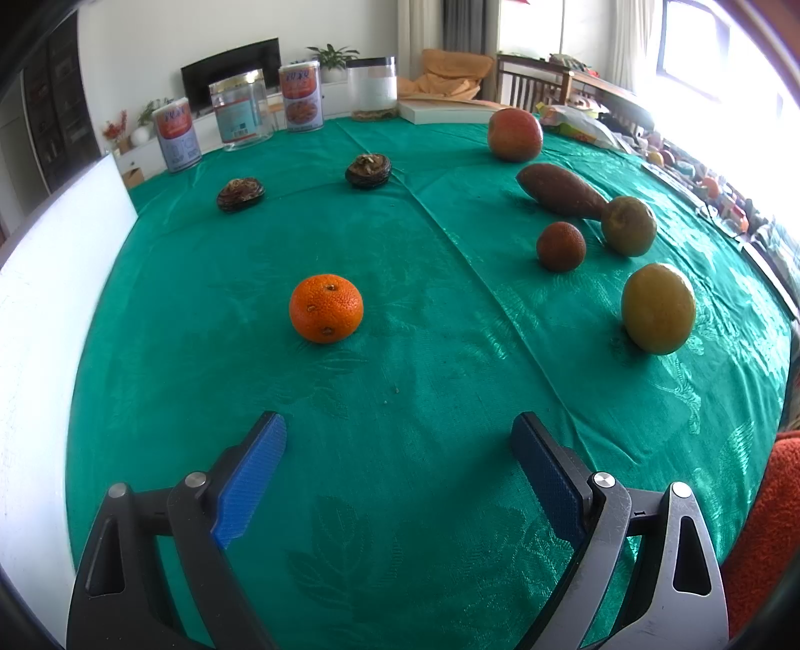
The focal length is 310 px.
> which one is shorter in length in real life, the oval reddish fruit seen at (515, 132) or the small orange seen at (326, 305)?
the small orange
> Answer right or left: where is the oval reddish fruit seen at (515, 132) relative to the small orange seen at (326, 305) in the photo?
right
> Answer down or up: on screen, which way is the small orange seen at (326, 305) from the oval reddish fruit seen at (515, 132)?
down
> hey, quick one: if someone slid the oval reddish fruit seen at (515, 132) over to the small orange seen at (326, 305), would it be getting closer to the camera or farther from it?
closer
